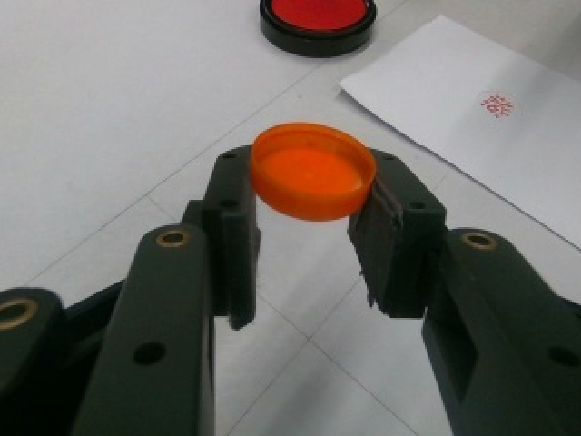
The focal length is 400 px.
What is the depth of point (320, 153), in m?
0.08
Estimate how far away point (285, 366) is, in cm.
13.4
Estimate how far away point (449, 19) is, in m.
0.25
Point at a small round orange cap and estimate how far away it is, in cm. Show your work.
Location: (313, 171)
Edge pixels: (251, 171), (376, 171)
Span in pixels = 376 - 251 = 125 px
Physical span ≈ 2.7 cm
Distance from the camera = focal length × physical span / span in pixels = 400 × 2.7 / 125 = 8.6 cm
